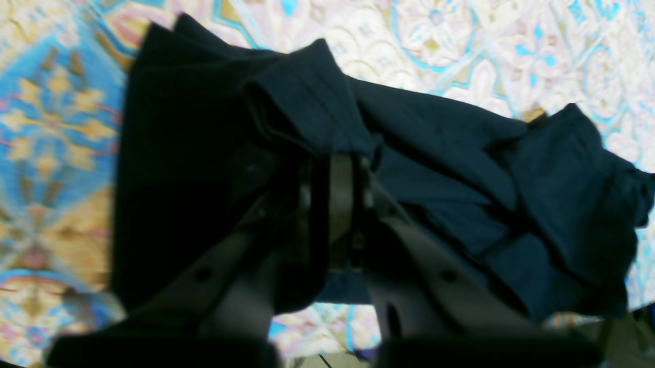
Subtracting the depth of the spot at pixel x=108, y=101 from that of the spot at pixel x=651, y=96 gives 19 cm.
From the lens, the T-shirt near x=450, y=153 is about 22 cm away.
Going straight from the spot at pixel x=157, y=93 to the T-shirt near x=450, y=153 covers 21 cm.
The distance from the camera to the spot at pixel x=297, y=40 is 20 cm.
